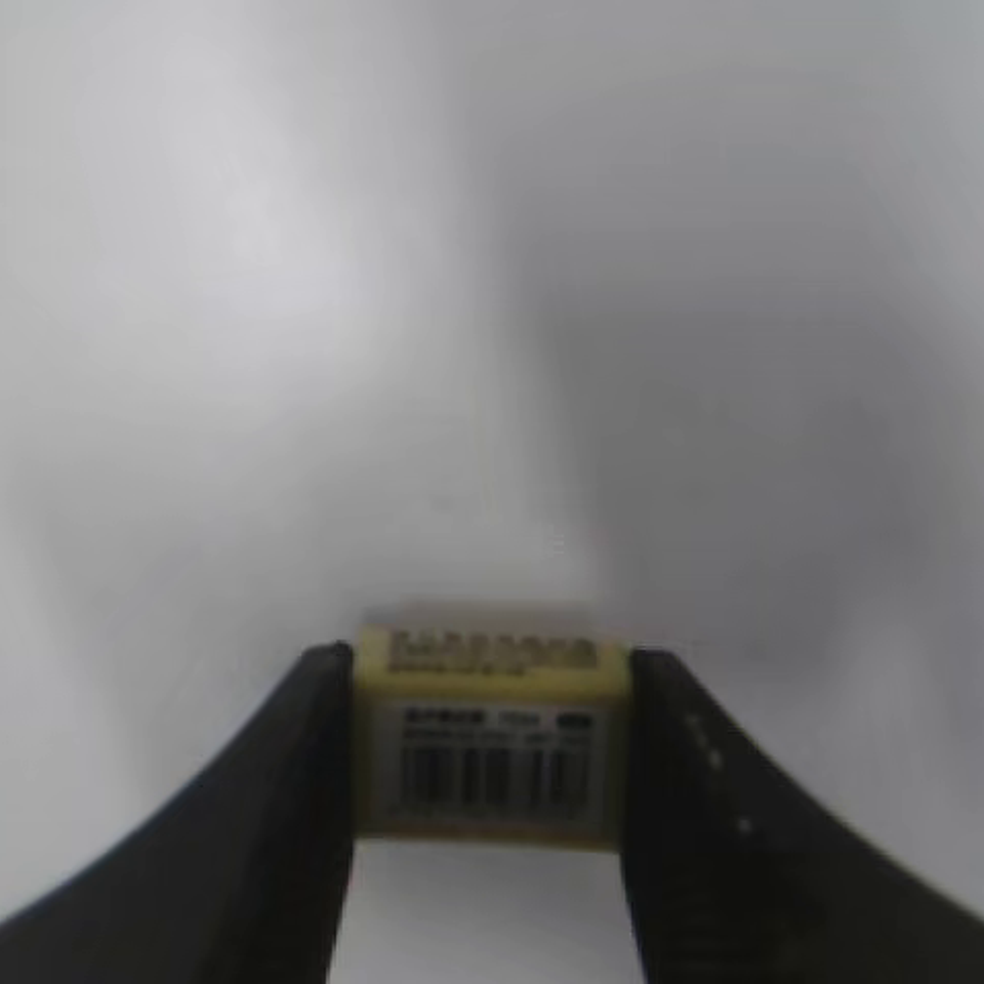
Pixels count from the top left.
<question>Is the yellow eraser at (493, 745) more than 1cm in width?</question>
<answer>Yes</answer>
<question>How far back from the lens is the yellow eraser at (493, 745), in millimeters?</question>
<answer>109</answer>
